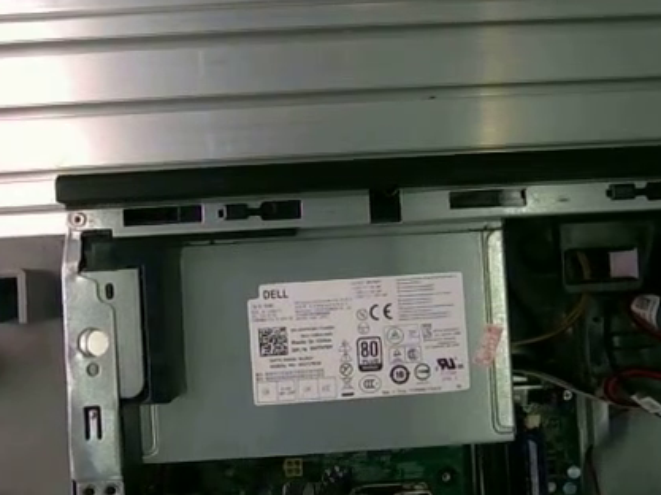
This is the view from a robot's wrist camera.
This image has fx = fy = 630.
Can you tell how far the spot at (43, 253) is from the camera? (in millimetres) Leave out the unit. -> 360
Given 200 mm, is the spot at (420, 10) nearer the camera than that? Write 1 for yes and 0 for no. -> 0
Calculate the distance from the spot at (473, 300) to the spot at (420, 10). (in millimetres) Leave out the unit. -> 235
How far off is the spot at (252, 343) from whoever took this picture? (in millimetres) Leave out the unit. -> 220
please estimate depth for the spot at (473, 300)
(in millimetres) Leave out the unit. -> 229
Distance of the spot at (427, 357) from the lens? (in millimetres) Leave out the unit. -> 226
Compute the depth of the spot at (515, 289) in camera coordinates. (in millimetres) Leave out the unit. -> 386
